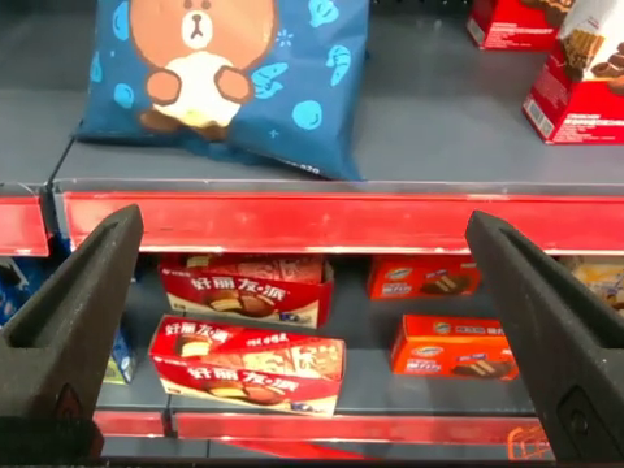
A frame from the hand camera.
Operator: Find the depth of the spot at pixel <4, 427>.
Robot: 5.7 cm.
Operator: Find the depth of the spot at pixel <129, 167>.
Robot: 26.4 cm.
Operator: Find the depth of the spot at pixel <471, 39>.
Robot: 41.7 cm.
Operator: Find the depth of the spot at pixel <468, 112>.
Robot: 33.0 cm.
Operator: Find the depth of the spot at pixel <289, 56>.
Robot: 22.1 cm.
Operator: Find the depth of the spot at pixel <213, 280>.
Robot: 58.1 cm.
